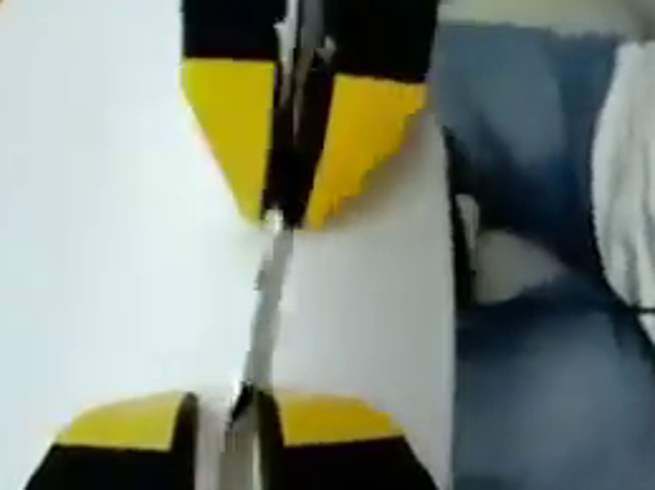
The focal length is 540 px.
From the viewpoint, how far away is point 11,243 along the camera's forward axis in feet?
0.44

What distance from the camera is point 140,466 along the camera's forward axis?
0.08m

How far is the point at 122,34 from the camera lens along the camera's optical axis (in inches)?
6.38

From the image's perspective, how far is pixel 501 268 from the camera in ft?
1.52

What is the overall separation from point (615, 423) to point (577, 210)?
179 millimetres

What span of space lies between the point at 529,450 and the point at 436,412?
0.792ft

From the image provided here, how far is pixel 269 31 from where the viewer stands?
10.1 cm

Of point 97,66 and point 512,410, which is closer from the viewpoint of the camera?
point 97,66

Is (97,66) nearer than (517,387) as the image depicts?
Yes

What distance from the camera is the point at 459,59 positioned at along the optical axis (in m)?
0.45

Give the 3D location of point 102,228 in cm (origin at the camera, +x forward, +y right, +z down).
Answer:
(13.9, -6.2, -0.4)

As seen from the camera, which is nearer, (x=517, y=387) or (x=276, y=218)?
(x=276, y=218)

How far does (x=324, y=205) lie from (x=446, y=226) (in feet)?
0.12

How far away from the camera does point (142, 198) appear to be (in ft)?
0.47

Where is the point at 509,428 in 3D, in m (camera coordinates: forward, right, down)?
(0.327, 0.124, 0.121)

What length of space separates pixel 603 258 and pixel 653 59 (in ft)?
0.53

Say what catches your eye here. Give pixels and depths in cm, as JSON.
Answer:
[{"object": "white table", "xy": [26, 276], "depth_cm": 13.2}]

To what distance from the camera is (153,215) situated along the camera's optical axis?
0.14 m
